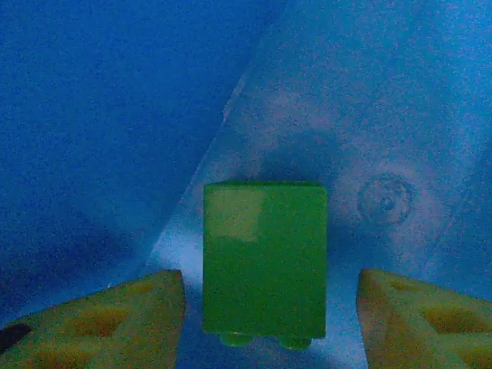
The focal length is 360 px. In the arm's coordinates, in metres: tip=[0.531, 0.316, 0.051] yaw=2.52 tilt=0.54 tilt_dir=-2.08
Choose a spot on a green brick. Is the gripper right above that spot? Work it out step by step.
Green brick: at (263, 256)
Where the gripper would land: (269, 287)
Gap right in the image ≈ -0.001 m
Gap up in the image ≈ 0.009 m
Image right, in the arm's axes = (cos(yaw), sin(yaw)) = (cos(2.52), sin(2.52)) = (-0.813, 0.582)
Image up, in the arm's axes = (-sin(yaw), cos(yaw)) = (-0.582, -0.813)
Move = gap right × image right + gap up × image up = -0.001 × (-0.813, 0.582) + 0.009 × (-0.582, -0.813) = (-0.004, -0.008) m
Goal = tip + move = (0.531, 0.316) + (-0.004, -0.008) = (0.527, 0.308) m
Length of the move = √((-0.004)² + (-0.008)²) = 0.009 m
Lined up (within 0.02 m)? 0.009 < 0.02, so yes
